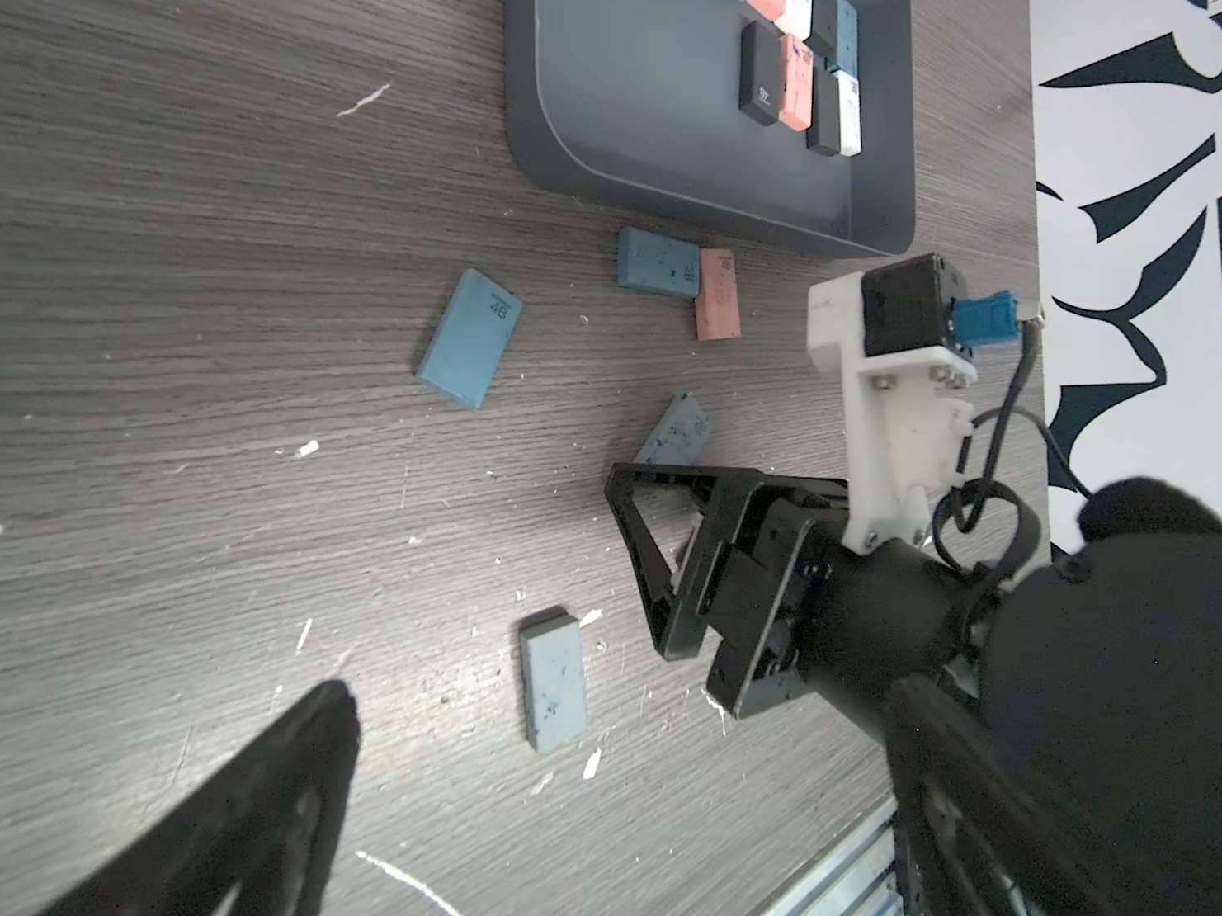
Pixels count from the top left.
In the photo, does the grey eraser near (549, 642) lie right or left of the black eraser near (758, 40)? left
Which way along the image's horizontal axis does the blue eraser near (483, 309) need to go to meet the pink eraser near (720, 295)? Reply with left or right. right
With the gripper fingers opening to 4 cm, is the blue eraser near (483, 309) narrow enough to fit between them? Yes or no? yes
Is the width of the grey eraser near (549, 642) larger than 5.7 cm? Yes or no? no
